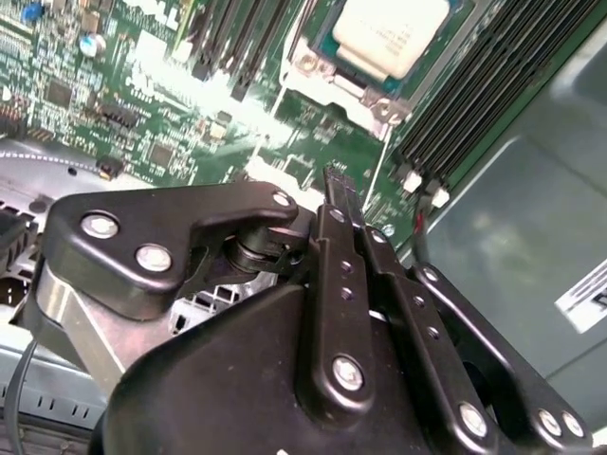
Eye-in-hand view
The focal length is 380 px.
In this photo, of the spot at pixel (456, 165) and the spot at pixel (179, 269), the one closer to the camera is the spot at pixel (179, 269).
In this photo, of the spot at pixel (539, 303) and the spot at pixel (82, 261), the one closer to the camera is the spot at pixel (82, 261).
In this photo, of the spot at pixel (524, 21) and the spot at pixel (567, 363), the one closer to the camera is the spot at pixel (567, 363).
